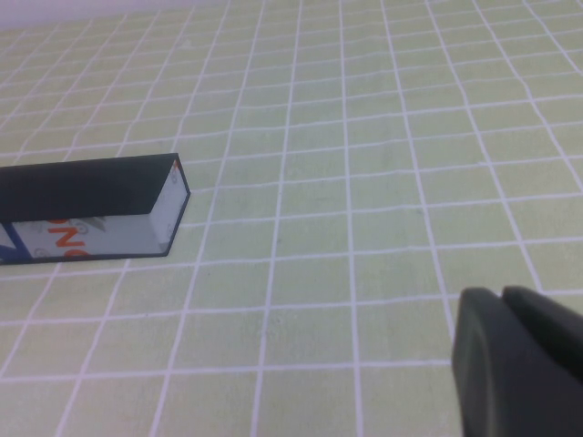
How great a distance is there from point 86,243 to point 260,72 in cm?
26.6

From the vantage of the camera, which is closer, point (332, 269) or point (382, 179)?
point (332, 269)

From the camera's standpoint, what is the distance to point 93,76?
0.595 metres

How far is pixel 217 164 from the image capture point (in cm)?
42.3

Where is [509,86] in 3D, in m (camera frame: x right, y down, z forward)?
(0.177, -0.116, 0.448)

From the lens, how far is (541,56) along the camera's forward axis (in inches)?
18.82

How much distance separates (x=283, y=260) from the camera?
0.336 metres

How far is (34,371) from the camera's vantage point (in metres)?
0.300

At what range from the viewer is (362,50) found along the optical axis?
1.784 feet

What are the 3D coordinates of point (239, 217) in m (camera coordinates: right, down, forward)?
(-0.034, -0.009, 0.371)

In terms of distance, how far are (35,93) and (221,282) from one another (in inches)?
15.02

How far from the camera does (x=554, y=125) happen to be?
1.300 feet

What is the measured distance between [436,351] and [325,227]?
11.2cm

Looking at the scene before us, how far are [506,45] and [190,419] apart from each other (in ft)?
1.408

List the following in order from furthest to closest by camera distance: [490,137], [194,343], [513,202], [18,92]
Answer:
1. [18,92]
2. [490,137]
3. [513,202]
4. [194,343]

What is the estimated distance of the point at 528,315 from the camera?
100mm

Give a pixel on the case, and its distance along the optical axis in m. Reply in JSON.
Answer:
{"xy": [86, 209], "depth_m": 0.345}
